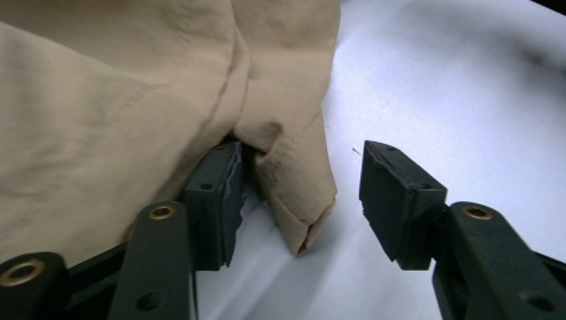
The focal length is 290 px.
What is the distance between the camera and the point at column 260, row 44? 16.3 centimetres
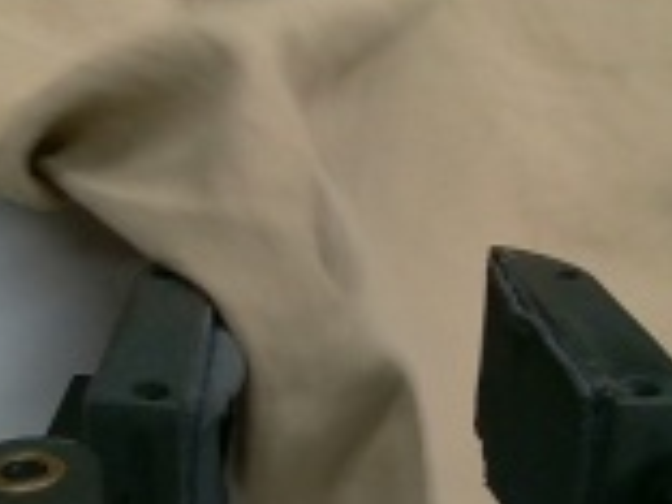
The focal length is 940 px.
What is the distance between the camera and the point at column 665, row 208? 27.8 centimetres
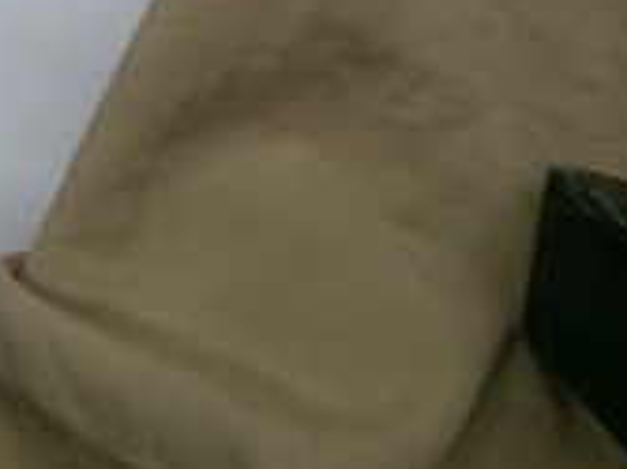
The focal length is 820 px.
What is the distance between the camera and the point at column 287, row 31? 10.2 centimetres
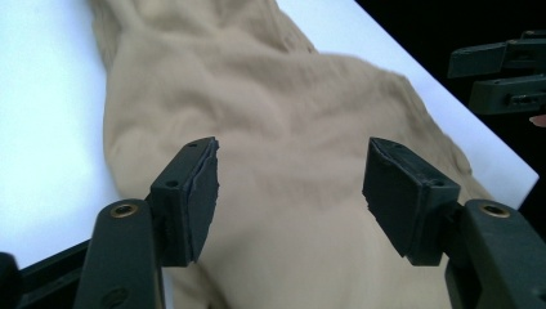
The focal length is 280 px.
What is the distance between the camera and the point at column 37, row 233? 15.1 centimetres
